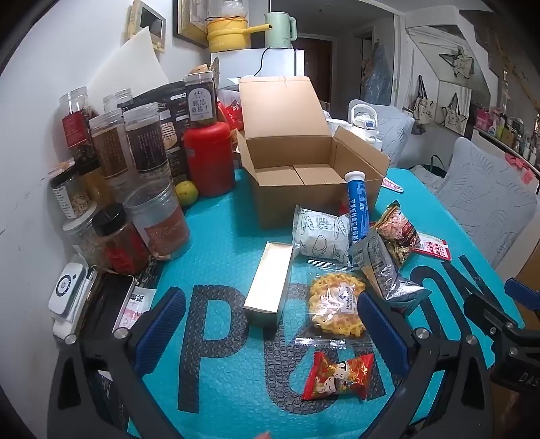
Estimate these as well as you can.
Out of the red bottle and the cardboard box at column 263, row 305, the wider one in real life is the red bottle.
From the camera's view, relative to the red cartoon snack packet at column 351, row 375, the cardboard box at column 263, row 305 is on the left.
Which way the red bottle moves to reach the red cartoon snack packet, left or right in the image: right.
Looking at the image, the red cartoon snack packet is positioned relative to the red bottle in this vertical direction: down.
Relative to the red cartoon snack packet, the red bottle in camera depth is farther.
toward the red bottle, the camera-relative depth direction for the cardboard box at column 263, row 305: farther
